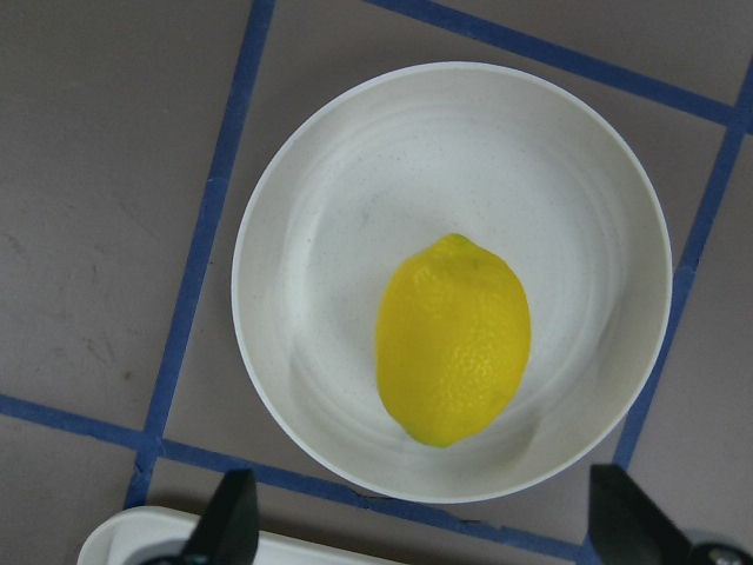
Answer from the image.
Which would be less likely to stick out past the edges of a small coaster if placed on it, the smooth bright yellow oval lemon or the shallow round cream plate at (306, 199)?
the smooth bright yellow oval lemon

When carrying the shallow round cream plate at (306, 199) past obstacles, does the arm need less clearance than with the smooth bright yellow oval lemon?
no

